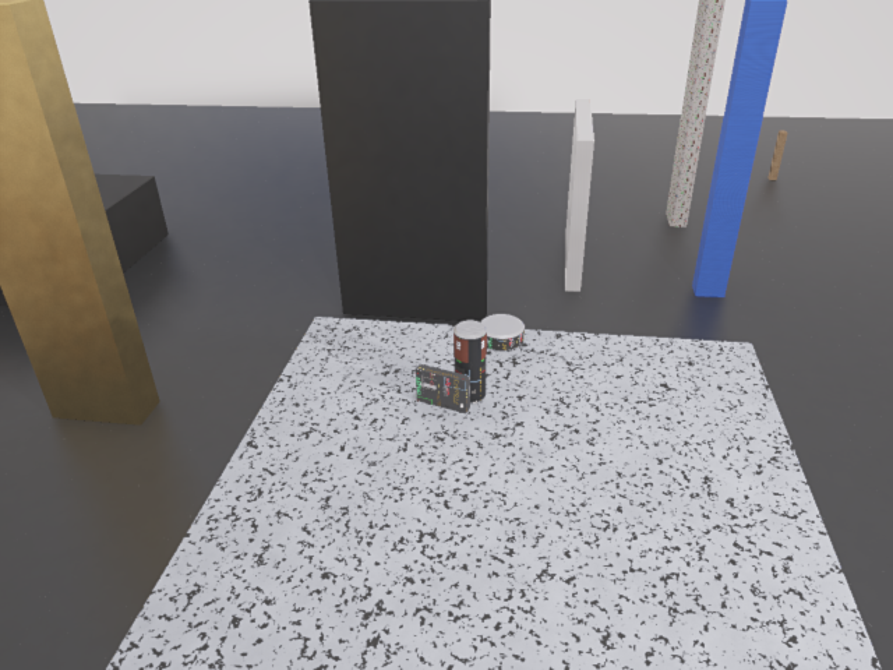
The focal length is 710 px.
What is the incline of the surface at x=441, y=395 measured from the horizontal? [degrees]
90 deg
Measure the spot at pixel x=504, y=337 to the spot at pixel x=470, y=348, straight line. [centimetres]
18.9 cm
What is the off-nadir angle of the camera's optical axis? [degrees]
58 deg
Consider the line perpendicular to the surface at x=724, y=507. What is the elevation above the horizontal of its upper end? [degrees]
90 deg
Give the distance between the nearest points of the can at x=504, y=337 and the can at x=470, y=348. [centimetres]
11.4 cm
